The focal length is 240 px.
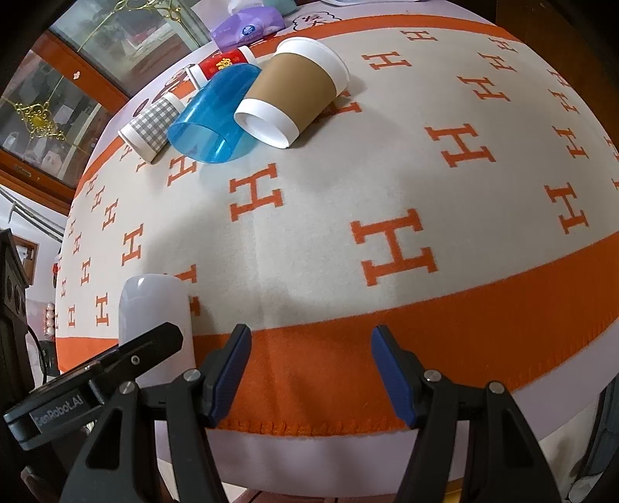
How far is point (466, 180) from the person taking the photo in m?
0.133

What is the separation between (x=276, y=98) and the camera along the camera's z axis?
13.3 centimetres

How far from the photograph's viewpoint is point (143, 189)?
9.39 inches

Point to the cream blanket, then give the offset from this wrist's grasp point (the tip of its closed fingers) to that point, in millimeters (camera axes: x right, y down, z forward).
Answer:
[387,186], offset (52, -91, 20)

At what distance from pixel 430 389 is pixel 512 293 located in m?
0.099

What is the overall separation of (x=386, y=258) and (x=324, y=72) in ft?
0.479

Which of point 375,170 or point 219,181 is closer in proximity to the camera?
point 375,170

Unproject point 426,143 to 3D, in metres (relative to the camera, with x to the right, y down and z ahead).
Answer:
(0.089, -0.094, 0.148)

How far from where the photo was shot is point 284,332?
0.481ft

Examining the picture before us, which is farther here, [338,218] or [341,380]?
[338,218]

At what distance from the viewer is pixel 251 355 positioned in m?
0.149

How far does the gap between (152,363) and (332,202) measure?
151 millimetres

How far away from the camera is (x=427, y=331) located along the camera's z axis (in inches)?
4.83

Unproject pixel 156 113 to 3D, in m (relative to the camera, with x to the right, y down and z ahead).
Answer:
(-0.189, -0.188, 0.199)

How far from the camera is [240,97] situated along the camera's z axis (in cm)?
16.1

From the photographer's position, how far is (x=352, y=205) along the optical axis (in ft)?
0.503

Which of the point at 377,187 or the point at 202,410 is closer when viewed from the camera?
the point at 202,410

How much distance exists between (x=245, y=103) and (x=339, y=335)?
17.1 cm
